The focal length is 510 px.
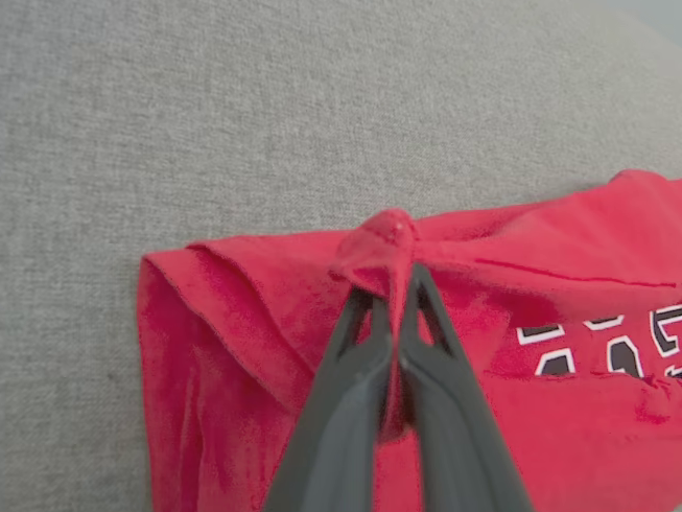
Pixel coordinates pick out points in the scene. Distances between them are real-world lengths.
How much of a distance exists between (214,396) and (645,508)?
0.632 feet

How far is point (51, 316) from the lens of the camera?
0.436 ft

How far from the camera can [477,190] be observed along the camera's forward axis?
8.71 inches

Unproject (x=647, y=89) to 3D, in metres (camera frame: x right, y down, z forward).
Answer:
(0.246, -0.135, 0.379)

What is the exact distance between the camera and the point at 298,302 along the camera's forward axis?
14.2 centimetres

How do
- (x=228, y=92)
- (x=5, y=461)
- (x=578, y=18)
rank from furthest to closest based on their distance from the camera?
(x=578, y=18) → (x=228, y=92) → (x=5, y=461)

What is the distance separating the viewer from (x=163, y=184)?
0.157 meters

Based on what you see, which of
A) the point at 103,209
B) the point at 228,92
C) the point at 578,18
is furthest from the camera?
the point at 578,18

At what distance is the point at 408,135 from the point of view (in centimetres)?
21.3

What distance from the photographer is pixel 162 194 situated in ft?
0.510

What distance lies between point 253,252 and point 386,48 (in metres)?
0.130

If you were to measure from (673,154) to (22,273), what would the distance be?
402mm

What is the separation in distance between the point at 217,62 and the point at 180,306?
0.291 ft

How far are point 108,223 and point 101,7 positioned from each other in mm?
75

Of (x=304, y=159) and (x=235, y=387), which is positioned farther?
(x=304, y=159)

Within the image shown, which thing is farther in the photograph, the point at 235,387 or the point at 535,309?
the point at 535,309

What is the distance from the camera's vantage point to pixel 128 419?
134 mm

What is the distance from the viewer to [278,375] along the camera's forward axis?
0.135 meters

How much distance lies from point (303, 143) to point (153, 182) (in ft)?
0.178

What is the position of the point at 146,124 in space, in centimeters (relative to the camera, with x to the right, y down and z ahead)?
(-5.9, -4.0, 16.0)

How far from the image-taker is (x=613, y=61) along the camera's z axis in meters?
0.367

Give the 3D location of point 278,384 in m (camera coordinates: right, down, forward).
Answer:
(-0.016, 0.033, 0.134)
